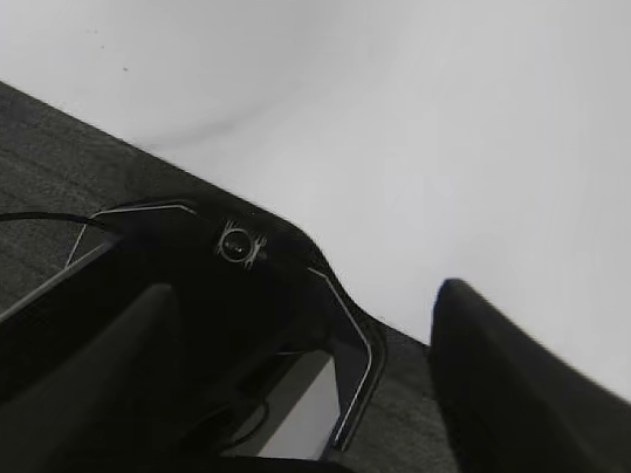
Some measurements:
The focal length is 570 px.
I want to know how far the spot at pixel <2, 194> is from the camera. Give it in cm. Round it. 119 cm
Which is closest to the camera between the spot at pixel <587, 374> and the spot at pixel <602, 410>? The spot at pixel <602, 410>
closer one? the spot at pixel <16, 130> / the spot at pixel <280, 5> The spot at pixel <280, 5>
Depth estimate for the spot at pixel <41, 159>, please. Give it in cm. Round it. 117 cm
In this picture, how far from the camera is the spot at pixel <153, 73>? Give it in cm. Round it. 31 cm
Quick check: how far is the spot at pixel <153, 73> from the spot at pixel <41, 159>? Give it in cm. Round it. 99 cm
